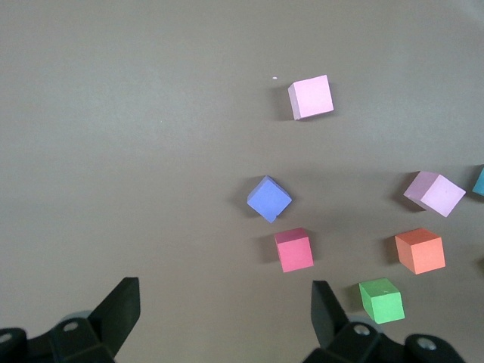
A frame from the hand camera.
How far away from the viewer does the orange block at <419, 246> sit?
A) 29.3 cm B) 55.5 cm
B
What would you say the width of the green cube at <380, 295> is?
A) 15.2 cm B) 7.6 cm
B
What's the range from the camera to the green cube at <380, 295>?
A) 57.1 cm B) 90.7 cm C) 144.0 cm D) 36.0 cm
A
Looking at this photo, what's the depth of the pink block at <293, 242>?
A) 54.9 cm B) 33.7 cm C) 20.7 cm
A
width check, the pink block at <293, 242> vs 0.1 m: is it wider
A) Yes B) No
B
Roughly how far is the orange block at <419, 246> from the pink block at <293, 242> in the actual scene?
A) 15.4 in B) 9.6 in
B
